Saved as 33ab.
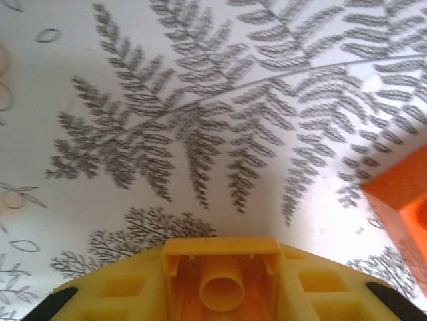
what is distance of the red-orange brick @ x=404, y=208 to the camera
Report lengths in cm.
Approximately 7.4 centimetres.
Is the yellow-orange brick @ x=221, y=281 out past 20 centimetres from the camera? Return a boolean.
false
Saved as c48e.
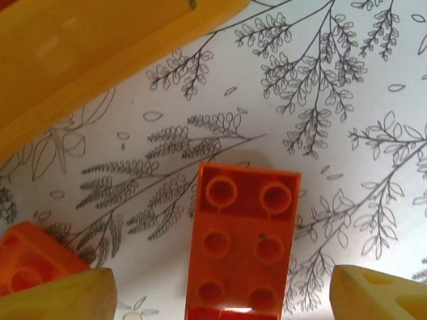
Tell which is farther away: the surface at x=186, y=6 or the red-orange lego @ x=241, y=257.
The red-orange lego @ x=241, y=257 is further away.
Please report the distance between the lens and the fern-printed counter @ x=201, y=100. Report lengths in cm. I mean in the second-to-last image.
It's about 8.1 centimetres away.
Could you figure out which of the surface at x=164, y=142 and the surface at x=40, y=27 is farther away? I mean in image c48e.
That would be the surface at x=164, y=142.
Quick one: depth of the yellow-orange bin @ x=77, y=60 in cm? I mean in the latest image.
Looks like 7.8 centimetres.
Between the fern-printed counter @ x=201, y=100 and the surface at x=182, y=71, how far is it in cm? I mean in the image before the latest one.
About 1.0 centimetres, straight-line.
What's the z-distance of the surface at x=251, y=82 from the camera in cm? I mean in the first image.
I'd say 8.0 centimetres.
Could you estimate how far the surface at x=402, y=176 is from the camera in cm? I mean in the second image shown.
The camera is 11.3 centimetres from the surface at x=402, y=176.
